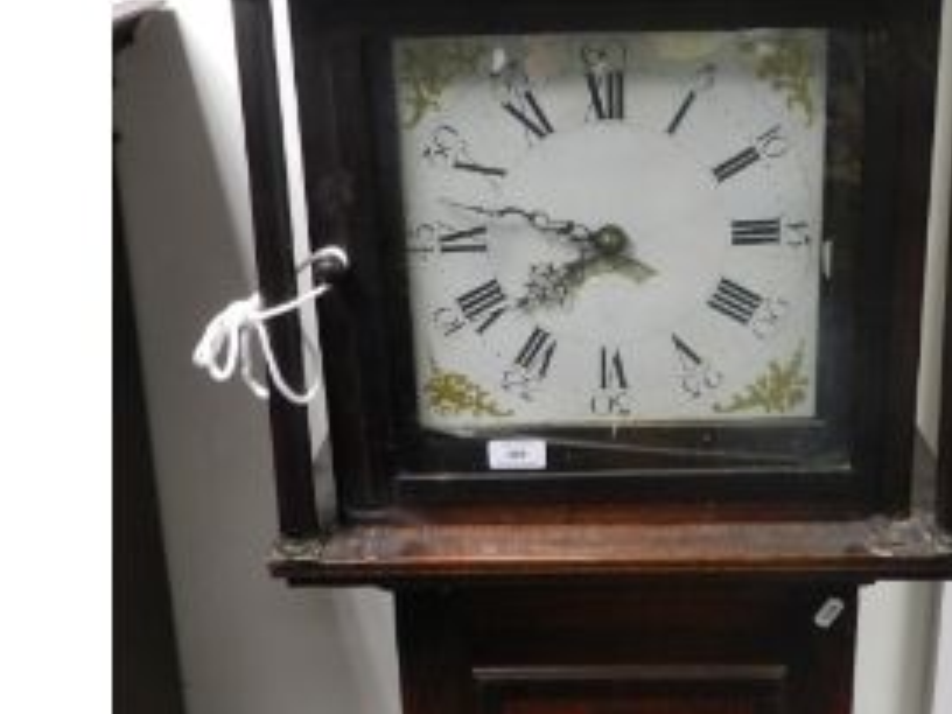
How far away from the viewer does the square clock dial at <614, 225> sit, in inches?
Answer: 38.1
Teleop here, how wide is the square clock dial at <614, 225> so I can set the jaws, in inches?
Answer: 11.4
